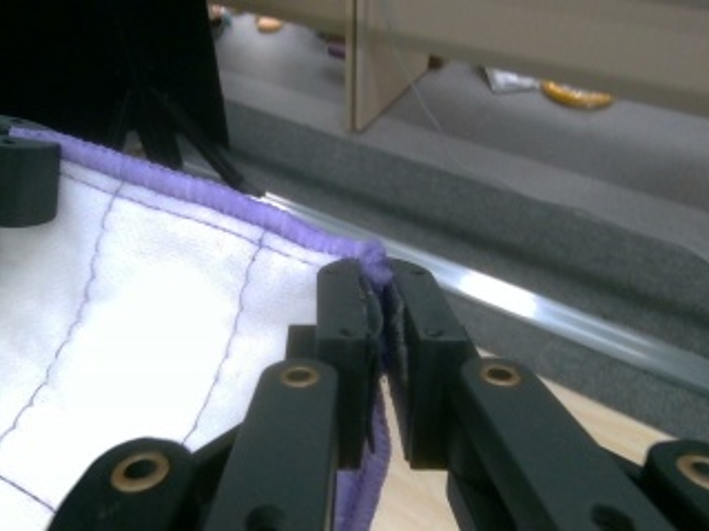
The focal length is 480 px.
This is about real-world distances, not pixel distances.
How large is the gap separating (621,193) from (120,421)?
1659mm

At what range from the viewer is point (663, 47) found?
1.154 meters

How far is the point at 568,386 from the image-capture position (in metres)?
1.081

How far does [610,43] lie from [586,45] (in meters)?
0.053

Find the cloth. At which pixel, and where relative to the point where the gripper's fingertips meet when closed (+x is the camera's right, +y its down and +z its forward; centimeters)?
(131, 321), offset (-7.0, 1.1, 3.2)

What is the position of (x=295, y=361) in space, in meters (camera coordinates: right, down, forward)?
(-0.009, 0.014, 0.072)

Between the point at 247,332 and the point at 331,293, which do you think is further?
the point at 247,332

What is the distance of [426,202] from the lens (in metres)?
1.479

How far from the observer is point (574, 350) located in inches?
44.90

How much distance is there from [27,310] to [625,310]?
52.39 inches

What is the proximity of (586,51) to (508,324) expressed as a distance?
0.709 meters

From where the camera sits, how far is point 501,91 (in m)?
1.928

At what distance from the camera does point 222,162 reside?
1395 mm

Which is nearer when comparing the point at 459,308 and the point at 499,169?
the point at 459,308

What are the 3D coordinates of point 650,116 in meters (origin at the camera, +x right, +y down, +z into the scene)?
(1.087, -0.551, 1.835)

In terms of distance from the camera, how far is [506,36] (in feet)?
4.255

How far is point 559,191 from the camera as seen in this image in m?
1.529

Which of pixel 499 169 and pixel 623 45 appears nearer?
pixel 623 45
